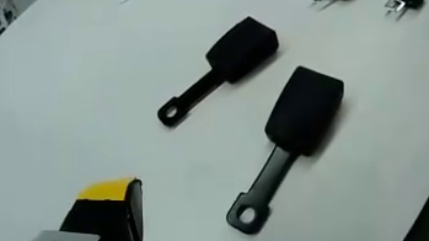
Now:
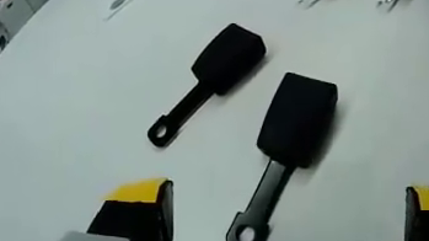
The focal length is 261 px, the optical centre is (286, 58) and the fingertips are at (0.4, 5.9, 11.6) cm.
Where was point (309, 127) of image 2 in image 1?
[315, 118]
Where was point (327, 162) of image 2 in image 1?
[330, 152]
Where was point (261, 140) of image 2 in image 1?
[268, 127]
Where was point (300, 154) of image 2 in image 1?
[305, 142]
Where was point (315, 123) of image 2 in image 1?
[321, 115]
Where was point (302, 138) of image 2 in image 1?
[307, 128]
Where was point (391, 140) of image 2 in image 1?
[392, 138]
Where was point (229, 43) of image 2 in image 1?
[244, 35]
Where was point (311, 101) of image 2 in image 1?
[319, 95]
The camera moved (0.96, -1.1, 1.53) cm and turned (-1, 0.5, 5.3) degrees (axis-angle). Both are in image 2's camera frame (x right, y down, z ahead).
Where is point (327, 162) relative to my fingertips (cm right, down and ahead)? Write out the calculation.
Match in image 1: (330, 152)
Lens distortion: too large to triangulate
Depth by eye ≈ 20.5 cm
Right of the camera ≈ 3.5 cm
Down from the camera ≈ 8.7 cm
From the fingertips = (right, down, depth) - fingertips = (3.5, 8.7, 20.5) - (0.4, 5.9, 11.6) = (3.1, 2.8, 8.9) cm
Between the fingers? no
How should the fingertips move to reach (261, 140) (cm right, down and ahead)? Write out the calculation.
Match in image 1: (268, 127)
Lens distortion: too large to triangulate
Depth by eye ≈ 20.6 cm
Right of the camera ≈ -2.1 cm
Down from the camera ≈ 6.7 cm
From the fingertips = (right, down, depth) - fingertips = (-2.1, 6.7, 20.6) - (0.4, 5.9, 11.6) = (-2.5, 0.8, 9.0) cm
Between the fingers? no
